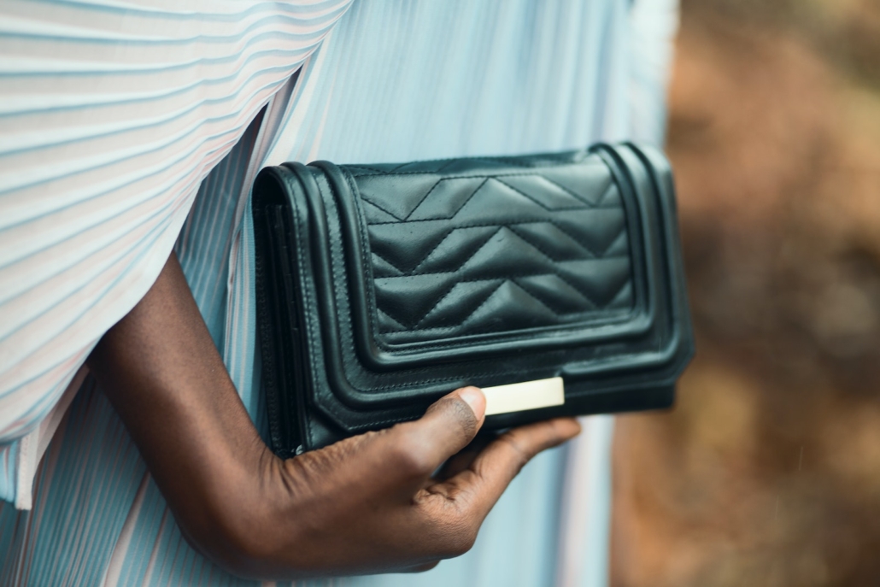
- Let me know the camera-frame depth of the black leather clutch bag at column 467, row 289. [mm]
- Estimated at 456mm.
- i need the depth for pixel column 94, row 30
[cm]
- Roughly 33.0cm from the viewpoint.
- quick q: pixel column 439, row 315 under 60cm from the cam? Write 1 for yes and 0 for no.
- 1
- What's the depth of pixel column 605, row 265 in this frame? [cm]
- 50.6cm, roughly.
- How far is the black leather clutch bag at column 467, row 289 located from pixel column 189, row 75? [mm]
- My estimate is 182mm.
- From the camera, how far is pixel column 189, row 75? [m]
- The depth is 0.361m.
